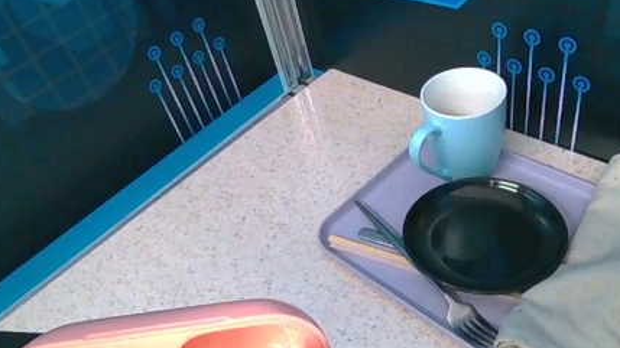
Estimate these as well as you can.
Was the camera aimed too far right to have the light-blue mug centred?
no
Suppose another picture is butted against this photo's right edge. Is the light-blue mug nearer that shared border than the opposite edge?
yes
